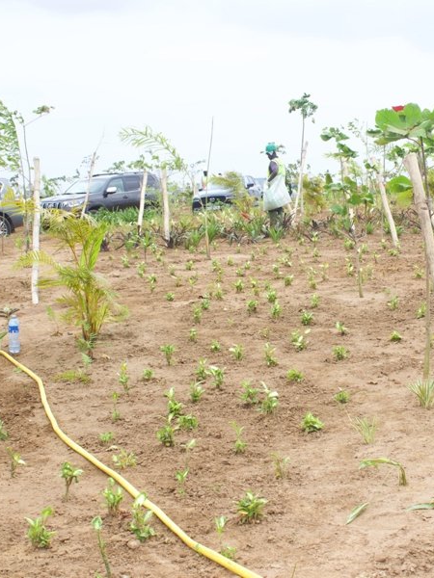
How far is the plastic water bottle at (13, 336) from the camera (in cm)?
621.5
